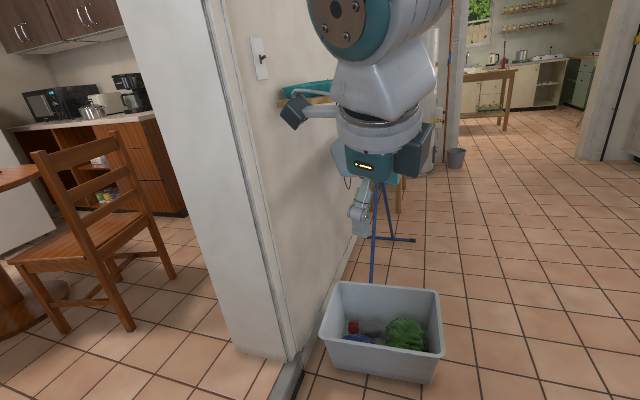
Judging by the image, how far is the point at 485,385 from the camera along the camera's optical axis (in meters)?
1.13

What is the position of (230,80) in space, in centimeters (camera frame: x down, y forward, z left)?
(-30.5, 73.2, 22.9)

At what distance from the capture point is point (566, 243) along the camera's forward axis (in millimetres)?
1859

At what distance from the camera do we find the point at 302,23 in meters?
1.16

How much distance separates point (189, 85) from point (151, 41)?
0.456ft

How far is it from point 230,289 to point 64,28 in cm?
275.0

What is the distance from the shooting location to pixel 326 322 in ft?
4.06

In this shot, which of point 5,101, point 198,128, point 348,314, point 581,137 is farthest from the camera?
point 581,137

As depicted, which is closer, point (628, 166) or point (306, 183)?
point (306, 183)

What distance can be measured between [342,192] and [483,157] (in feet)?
8.51

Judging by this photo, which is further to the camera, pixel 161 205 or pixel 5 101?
pixel 5 101

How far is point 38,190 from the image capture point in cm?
293.8

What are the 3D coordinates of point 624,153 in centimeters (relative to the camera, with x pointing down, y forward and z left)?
(-47.6, 293.6, -312.0)

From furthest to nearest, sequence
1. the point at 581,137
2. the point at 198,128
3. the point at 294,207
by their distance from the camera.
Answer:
the point at 581,137 > the point at 294,207 > the point at 198,128

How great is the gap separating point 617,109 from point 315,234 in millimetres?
3387

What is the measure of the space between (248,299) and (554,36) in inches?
290.13

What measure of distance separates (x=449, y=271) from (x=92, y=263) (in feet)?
6.05

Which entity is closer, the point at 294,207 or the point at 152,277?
the point at 294,207

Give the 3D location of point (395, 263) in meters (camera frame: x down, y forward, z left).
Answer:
(0.415, 1.874, -0.494)

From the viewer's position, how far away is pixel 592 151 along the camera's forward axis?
9.925 ft

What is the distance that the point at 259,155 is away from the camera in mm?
896

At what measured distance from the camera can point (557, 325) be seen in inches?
52.31

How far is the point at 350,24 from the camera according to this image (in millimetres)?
157
